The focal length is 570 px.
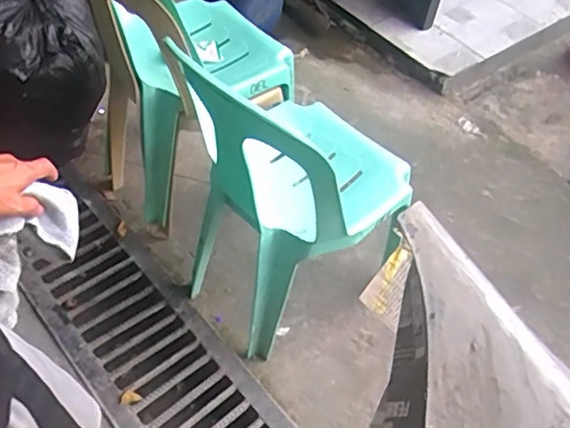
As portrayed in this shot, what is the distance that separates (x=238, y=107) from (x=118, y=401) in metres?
0.775

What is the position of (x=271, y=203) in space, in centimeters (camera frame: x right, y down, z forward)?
(-3.2, -2.3, 130.8)

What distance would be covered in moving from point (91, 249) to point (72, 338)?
28.1cm

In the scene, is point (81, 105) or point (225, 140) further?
point (81, 105)

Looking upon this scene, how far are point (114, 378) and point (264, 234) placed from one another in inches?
21.67

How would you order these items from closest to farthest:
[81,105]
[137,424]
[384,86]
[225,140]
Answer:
1. [225,140]
2. [137,424]
3. [81,105]
4. [384,86]

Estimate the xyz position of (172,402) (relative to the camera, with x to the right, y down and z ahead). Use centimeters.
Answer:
(-27.0, 45.3, 138.0)

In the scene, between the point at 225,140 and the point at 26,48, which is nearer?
the point at 225,140

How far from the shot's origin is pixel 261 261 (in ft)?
3.882

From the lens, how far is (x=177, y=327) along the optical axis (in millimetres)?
1425

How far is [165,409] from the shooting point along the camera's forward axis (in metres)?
1.380

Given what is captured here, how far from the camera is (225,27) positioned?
1462mm

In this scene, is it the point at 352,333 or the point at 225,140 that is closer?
the point at 225,140

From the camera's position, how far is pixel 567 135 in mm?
2209

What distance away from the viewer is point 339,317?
149.7 cm

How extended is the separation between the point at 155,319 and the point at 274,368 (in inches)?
12.77

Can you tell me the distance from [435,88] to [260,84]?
1046mm

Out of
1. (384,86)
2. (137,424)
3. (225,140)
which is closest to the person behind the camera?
(225,140)

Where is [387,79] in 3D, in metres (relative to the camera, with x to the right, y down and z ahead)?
(0.394, -0.517, 2.198)

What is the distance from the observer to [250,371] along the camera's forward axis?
4.464 feet

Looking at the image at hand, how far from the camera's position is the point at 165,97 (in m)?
1.281

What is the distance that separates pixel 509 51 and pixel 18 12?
1.943 meters

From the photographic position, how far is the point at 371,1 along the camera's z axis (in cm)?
233.5
